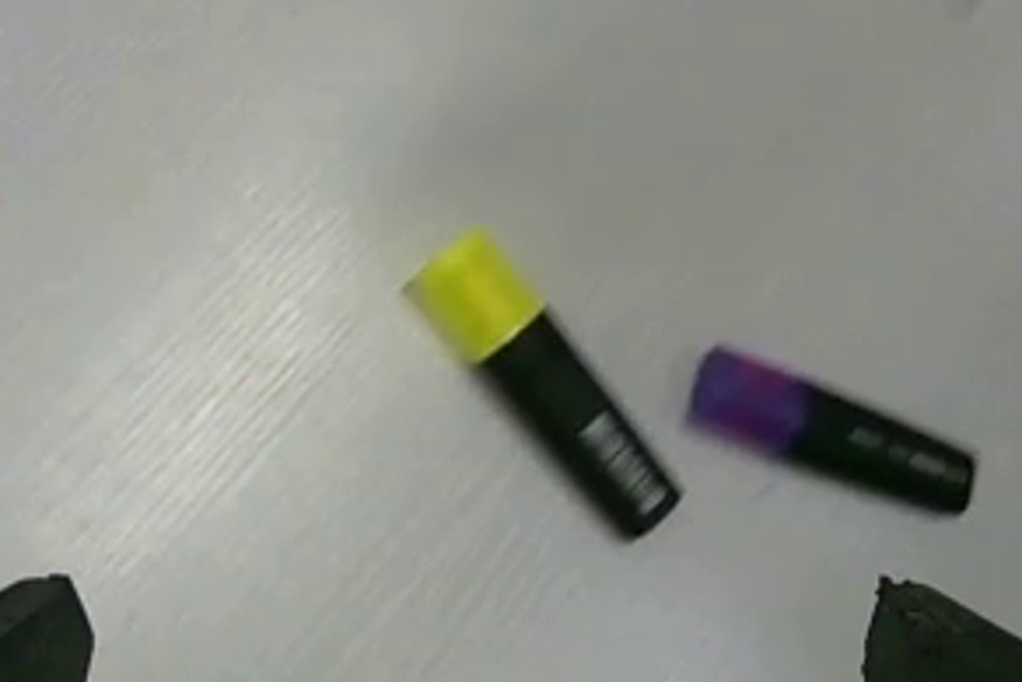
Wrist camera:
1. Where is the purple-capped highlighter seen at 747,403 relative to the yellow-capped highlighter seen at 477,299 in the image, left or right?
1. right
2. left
1
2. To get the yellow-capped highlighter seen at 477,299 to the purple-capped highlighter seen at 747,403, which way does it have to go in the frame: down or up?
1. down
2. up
1
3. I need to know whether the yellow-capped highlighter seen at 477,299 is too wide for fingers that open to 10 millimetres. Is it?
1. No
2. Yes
2
